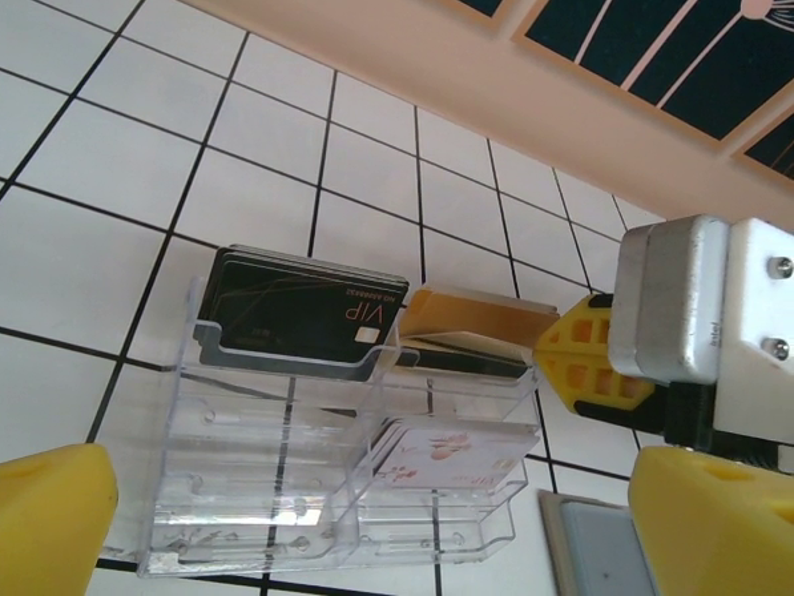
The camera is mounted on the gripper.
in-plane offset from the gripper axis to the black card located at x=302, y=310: Left 3.1 centimeters, down 4.6 centimeters
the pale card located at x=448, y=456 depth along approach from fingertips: 14.0 centimeters
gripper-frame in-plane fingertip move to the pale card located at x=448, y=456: Right 4.2 centimeters, down 13.6 centimeters
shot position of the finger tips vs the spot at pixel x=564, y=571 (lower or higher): Higher
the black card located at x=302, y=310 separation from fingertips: 14.9 centimeters
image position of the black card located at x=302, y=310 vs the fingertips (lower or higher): Higher
